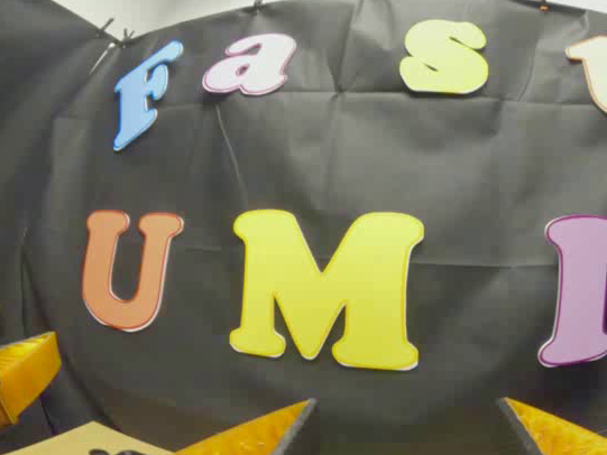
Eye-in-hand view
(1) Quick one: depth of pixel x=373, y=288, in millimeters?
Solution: 588 mm
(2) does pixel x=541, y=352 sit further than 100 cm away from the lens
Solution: No
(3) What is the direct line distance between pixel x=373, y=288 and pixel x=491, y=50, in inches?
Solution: 25.8 in
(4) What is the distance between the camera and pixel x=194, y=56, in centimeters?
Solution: 84.2 cm
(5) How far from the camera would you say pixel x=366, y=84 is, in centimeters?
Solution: 70.0 cm
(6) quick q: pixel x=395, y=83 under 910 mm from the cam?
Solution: Yes
